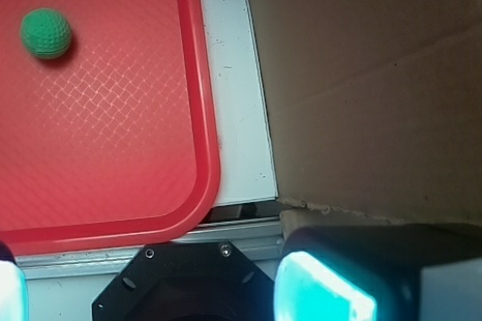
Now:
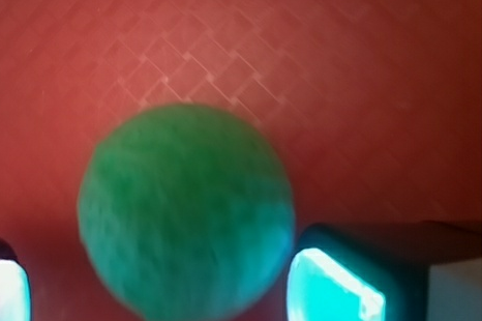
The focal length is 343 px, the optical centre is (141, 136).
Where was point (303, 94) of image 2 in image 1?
[83, 14]
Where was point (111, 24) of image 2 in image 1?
out of view
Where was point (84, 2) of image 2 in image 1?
out of view
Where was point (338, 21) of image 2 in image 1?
out of view
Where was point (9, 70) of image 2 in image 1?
out of view
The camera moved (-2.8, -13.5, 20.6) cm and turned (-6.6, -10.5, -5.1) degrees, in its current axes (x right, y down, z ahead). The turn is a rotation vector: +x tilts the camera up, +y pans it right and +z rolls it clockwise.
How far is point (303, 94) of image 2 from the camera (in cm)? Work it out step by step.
Same point in image 1: (83, 14)
Lens distortion: small
With the camera's turn undone = (83, 14) rotated by (6.6, 10.5, 5.1) degrees = (158, -33)
Shift in x = 158 - 303 = -145 px
Pixels from centre = 158 - 141 = 17 px
Depth = (focal length * move right - pixels from centre * move ahead) / shift = (343 * (-2.8) - 17 * 20.6) / (-145) = (-960.4 - 350.2) / (-145) = -1310.6 / (-145) = 9.0 cm
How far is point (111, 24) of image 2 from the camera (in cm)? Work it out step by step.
Same point in image 1: out of view, so can't triangulate
Depth ~ 9.6 cm
